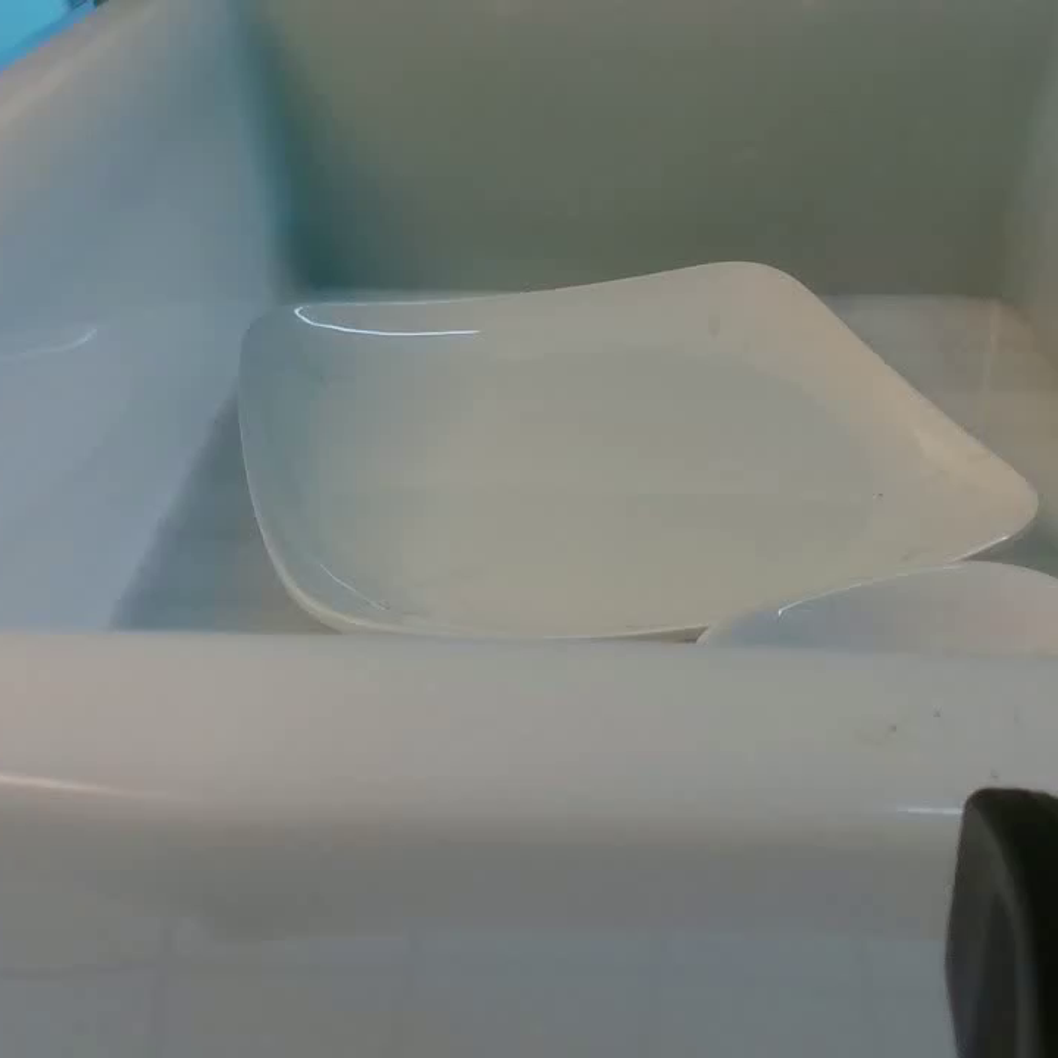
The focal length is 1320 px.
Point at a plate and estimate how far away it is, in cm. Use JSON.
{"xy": [603, 460], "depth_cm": 46.1}
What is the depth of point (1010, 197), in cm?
57.7
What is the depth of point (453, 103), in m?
0.542
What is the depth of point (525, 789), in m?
0.139
